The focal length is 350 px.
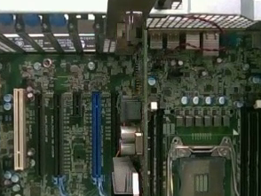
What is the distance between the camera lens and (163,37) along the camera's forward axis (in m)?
0.376

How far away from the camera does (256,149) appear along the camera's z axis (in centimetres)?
39.4

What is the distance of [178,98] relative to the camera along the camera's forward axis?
388 millimetres

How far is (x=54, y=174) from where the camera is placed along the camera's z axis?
0.372 meters

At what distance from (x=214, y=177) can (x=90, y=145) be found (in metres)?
0.142

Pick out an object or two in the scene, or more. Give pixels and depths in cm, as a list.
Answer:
- processor socket (202, 179): 38.7 cm

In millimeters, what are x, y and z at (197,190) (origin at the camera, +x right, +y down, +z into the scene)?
(74, 102, 386)

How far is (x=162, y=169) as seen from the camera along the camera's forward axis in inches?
15.15

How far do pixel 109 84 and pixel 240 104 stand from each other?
0.144 metres

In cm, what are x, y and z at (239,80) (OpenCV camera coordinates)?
(12.0, -1.9, 39.6)

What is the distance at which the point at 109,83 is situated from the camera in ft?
1.257

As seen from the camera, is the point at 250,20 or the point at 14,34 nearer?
the point at 250,20

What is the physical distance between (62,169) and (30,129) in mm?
55

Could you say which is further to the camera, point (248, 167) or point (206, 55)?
point (248, 167)

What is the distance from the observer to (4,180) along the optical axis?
365mm

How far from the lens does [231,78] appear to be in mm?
395

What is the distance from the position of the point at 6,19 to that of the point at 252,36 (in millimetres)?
248

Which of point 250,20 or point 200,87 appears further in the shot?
point 200,87
